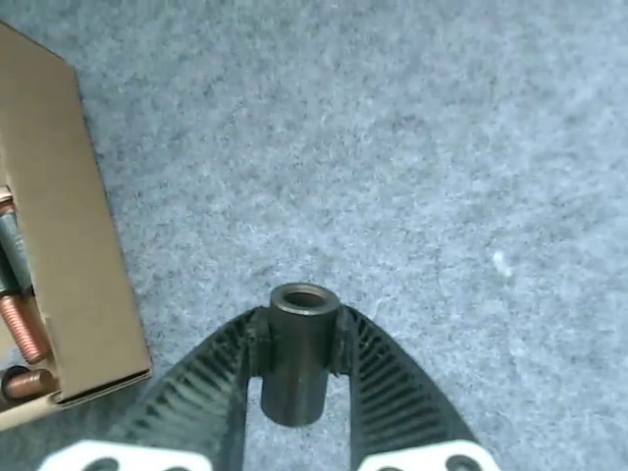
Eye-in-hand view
Query: How far into the scene is the surface at (295,312), counting from the camera?
Result: Maybe 110 millimeters.
Query: What's the depth of the surface at (200,166) in this frame?
Result: Somewhere near 189 millimeters.
Query: At what distance from the camera does the surface at (352,130) appear?
Result: It's roughly 174 millimeters from the lens.
Query: What's the camera's distance to the surface at (258,328)?
Result: It's roughly 114 millimeters from the lens.
Query: Tell me the distance from the viewpoint to the surface at (97,61).
Result: It's about 206 millimeters away.
Query: I'd like the distance from the camera to the surface at (100,229).
Result: Roughly 185 millimeters from the viewpoint.
